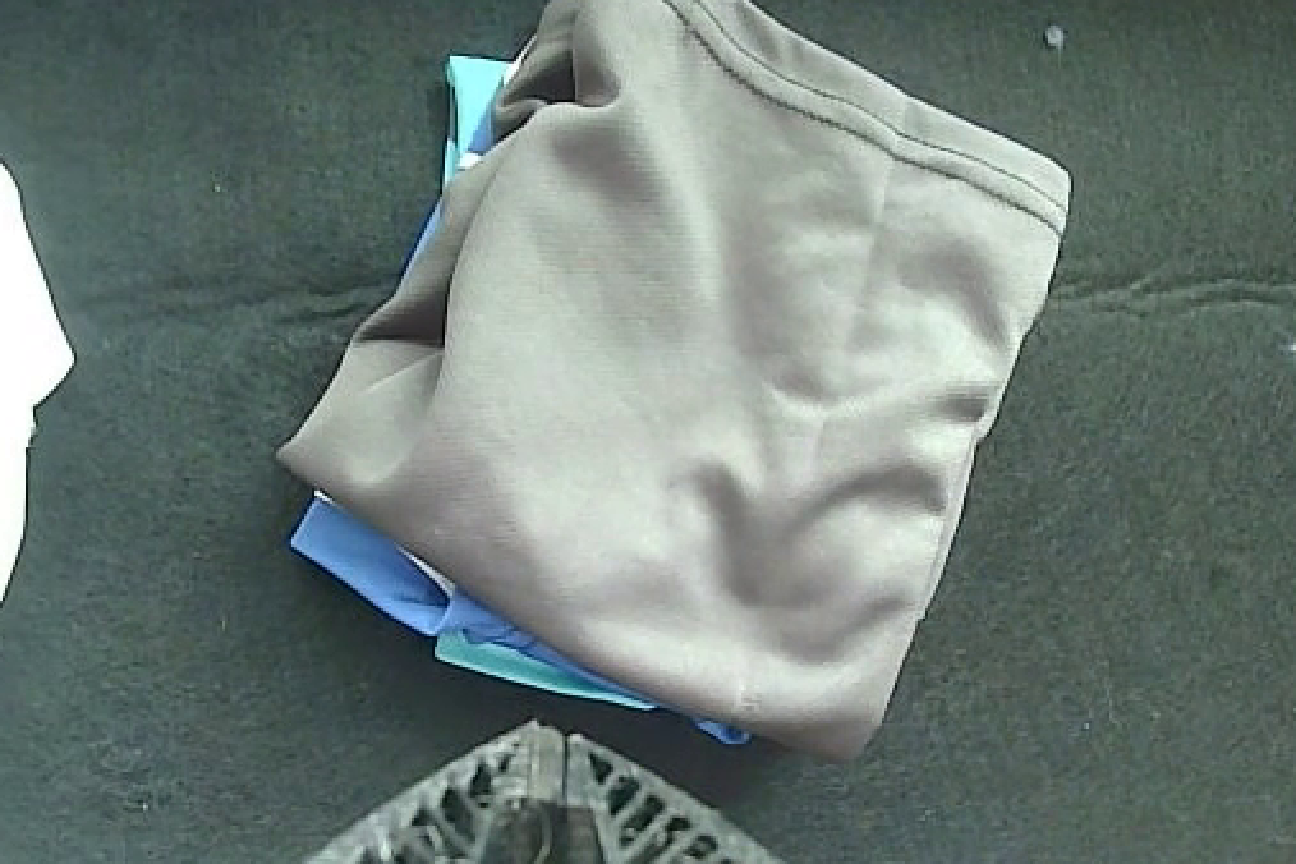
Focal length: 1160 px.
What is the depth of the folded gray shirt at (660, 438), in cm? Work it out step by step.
Real size ≈ 17.1 cm
Endpoints: (549, 643), (860, 70)
Size in pixels = √((860 − 549)² + (643 − 70)²) = 652 px
Depth = focal length × real size / size in pixels = 1160 × 17.1 / 652 = 30.4 cm
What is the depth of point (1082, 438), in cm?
40.1
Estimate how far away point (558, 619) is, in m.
0.283
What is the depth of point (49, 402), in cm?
29.8
